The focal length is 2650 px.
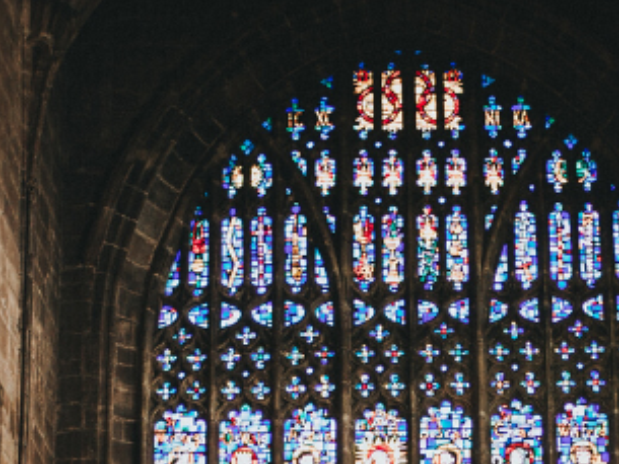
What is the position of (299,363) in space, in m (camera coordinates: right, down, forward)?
(-0.10, 1.34, 26.87)

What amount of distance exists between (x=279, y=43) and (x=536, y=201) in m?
3.12

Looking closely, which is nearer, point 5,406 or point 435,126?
point 5,406

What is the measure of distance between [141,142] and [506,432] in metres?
4.70

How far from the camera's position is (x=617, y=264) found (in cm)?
2702

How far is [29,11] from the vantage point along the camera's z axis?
979 inches

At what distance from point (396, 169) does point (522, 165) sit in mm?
1317

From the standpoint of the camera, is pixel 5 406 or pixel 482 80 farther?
pixel 482 80

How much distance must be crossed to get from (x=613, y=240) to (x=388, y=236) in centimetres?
232

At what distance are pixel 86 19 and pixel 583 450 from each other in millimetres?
6549

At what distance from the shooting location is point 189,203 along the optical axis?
27.2 m

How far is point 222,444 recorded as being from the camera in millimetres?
26595

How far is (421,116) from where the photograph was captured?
27726 mm

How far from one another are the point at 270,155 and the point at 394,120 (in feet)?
4.45

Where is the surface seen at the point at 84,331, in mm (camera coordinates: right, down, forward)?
(-2222, 982, 26191)

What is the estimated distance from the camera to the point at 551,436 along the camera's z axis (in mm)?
26480

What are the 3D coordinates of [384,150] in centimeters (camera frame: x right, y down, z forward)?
(78, -85, 2768)

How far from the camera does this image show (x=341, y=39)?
27518mm

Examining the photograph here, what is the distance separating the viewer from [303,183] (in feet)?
90.0

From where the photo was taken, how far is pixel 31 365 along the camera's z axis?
24.4m
